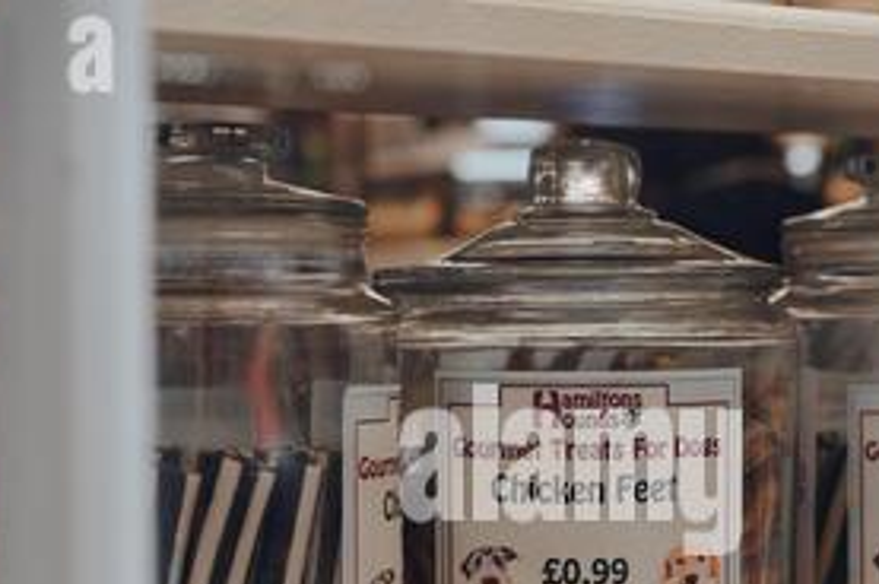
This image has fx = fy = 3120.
Q1. Depth to the glass jar at [271, 499], please. Give it in metres. Number only.
A1. 1.20

Q2. Which is the more faraway one, pixel [134, 115] or the white label on jar at [591, 503]?
A2. white label on jar at [591, 503]

Q3. How far do you reckon the glass jar at [271, 499] is from the white label on jar at [591, 503] (metres)? Number only.
A3. 0.13

Q4. Say which is more distant from the camera: pixel [798, 150] or the jar lid at [585, 242].
A4. pixel [798, 150]

Q5. How far back from the lens is pixel [636, 39] (metres)? Number only.
A5. 1.24

Q6. How far does the camera sit from pixel [322, 522] (metres)? Number only.
A6. 1.21

